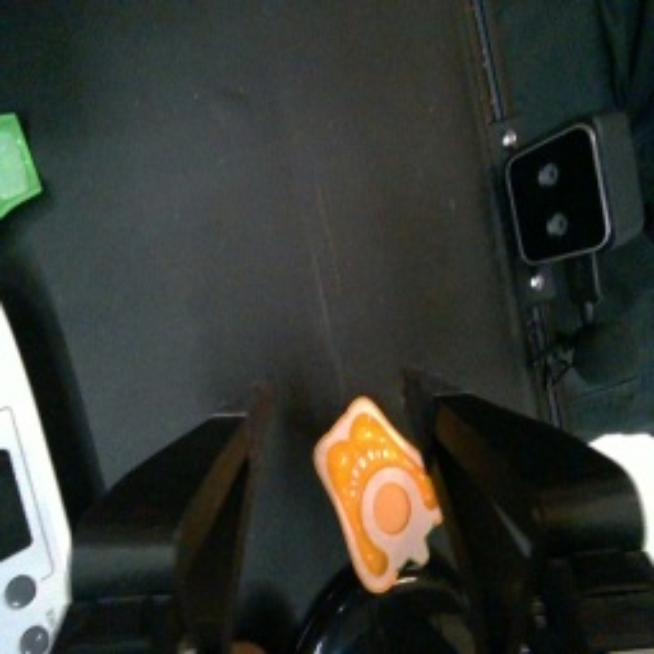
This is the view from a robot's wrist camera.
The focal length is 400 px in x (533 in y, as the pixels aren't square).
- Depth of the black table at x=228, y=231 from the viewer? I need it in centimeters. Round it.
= 19
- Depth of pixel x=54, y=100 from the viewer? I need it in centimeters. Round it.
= 17
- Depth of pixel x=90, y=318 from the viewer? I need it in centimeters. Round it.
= 17
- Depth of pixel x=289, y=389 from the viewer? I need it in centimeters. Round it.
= 19
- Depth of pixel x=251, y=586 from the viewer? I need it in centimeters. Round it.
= 19
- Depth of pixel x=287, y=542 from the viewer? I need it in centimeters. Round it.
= 20
